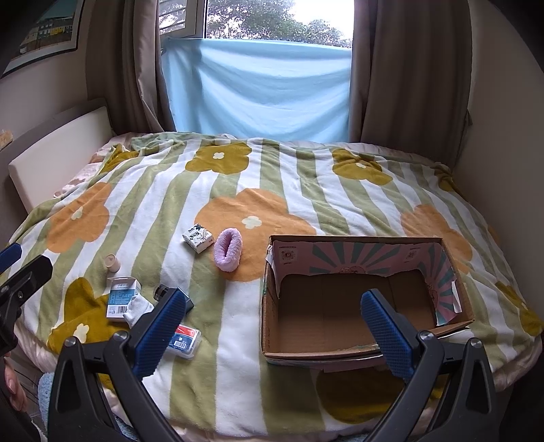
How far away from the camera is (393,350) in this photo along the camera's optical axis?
0.069 m

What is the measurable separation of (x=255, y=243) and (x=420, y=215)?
1.689 feet

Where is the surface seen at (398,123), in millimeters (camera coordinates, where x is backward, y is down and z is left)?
(-855, -582, -682)

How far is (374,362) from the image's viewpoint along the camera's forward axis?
217mm

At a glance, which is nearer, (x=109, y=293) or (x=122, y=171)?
(x=109, y=293)

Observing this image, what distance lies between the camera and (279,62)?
0.852 m

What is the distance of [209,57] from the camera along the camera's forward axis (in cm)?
82.5

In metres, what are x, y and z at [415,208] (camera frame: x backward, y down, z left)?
(-0.554, -0.078, -0.461)

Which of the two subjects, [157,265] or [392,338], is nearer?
[392,338]

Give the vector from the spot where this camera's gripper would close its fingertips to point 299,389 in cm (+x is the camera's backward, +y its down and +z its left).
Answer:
(-10.1, 18.4, -3.7)

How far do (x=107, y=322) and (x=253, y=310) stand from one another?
0.296 metres

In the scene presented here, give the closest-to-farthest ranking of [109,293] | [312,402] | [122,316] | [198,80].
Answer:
[312,402] < [122,316] < [109,293] < [198,80]

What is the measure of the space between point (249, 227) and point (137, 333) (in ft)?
1.322

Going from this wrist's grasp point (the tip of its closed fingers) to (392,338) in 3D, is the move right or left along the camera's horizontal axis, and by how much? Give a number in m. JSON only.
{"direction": "right", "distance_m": 0.052}

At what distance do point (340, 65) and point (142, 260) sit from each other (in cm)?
125.5

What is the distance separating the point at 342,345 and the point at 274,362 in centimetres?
11.4

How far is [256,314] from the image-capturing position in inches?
13.36

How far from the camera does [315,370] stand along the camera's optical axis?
25.4 centimetres

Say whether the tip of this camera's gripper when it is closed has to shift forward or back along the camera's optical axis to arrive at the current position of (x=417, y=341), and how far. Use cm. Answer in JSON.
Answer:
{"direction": "back", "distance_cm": 6.9}

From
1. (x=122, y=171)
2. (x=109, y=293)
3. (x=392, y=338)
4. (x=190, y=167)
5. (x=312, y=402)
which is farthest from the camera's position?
(x=190, y=167)

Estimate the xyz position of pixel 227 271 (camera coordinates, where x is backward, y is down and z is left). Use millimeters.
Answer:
(-389, 74, 85)

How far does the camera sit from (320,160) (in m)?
0.775

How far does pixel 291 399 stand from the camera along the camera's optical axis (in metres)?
0.219

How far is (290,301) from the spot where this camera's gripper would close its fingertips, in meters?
0.222

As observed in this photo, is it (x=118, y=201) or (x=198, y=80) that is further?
(x=198, y=80)

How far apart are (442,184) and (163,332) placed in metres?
1.092

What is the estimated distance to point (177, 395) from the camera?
215 millimetres
